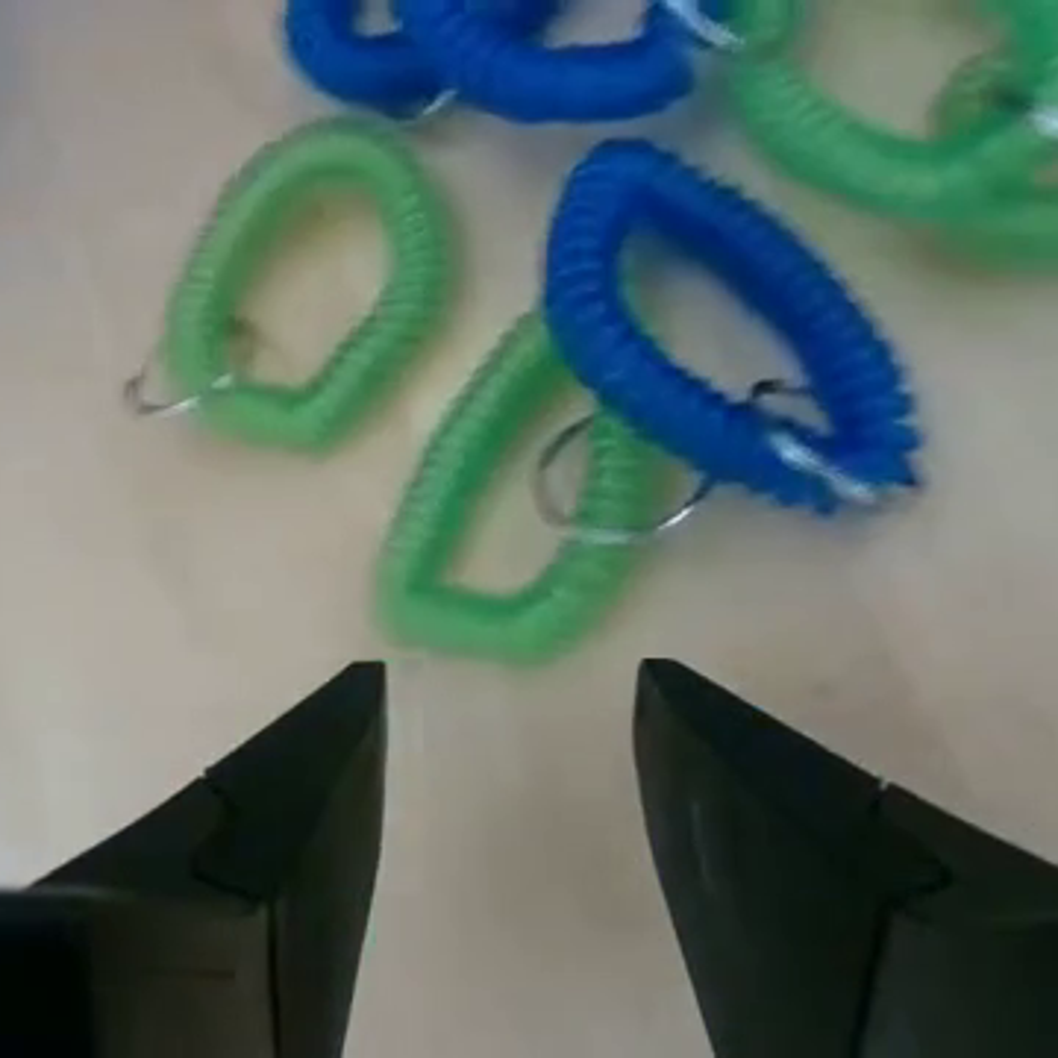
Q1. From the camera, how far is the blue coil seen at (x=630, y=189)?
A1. around 12.8 centimeters

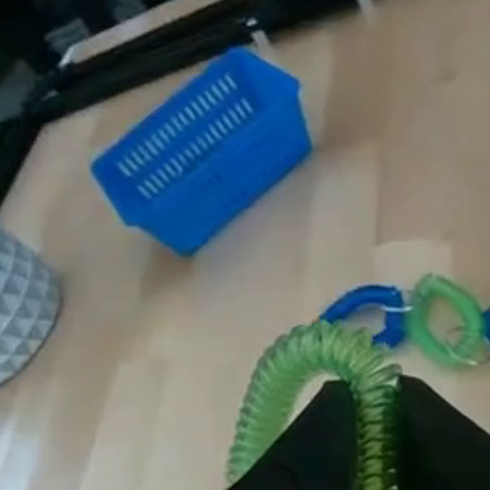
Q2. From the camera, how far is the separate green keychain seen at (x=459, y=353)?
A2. around 30.1 centimeters

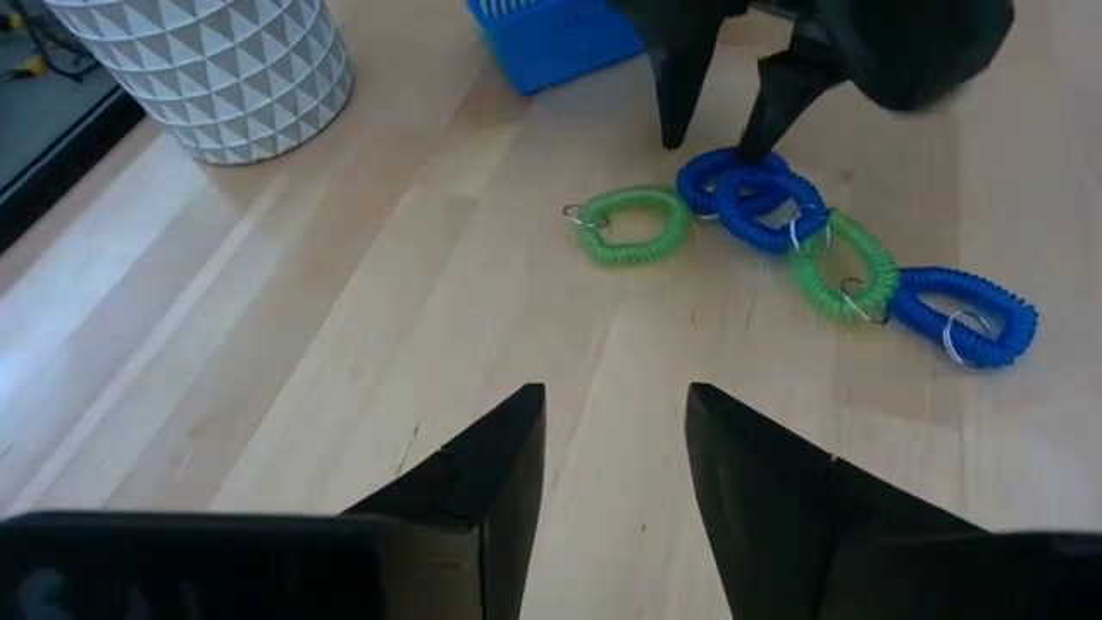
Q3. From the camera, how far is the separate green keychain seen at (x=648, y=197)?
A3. around 28.7 centimeters

